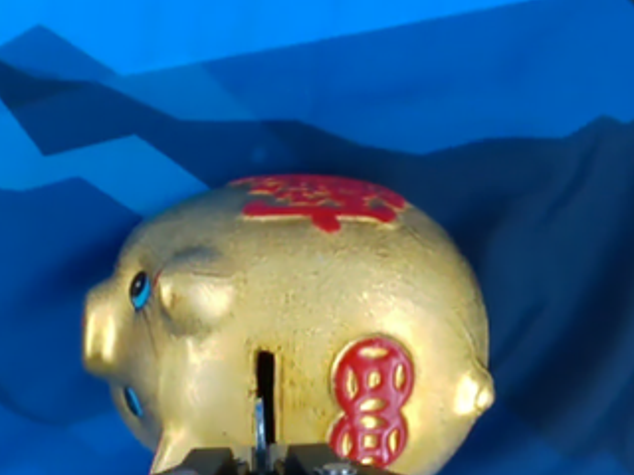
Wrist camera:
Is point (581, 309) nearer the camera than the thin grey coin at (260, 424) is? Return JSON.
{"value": false}
